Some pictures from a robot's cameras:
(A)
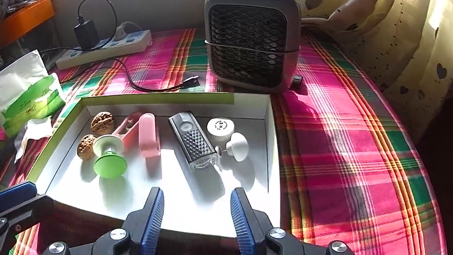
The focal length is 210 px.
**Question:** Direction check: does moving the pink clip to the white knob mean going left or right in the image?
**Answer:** Right.

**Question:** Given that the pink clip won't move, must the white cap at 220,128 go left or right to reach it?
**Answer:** Left.

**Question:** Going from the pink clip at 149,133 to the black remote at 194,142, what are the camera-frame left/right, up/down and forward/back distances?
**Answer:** Right: 0.045 m, then down: 0.009 m, then back: 0.016 m.

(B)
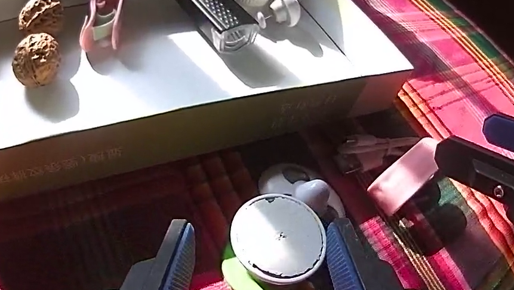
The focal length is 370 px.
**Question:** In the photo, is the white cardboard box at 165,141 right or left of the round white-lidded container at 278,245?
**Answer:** Left.

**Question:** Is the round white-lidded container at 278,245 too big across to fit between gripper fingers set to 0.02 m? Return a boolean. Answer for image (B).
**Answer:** True

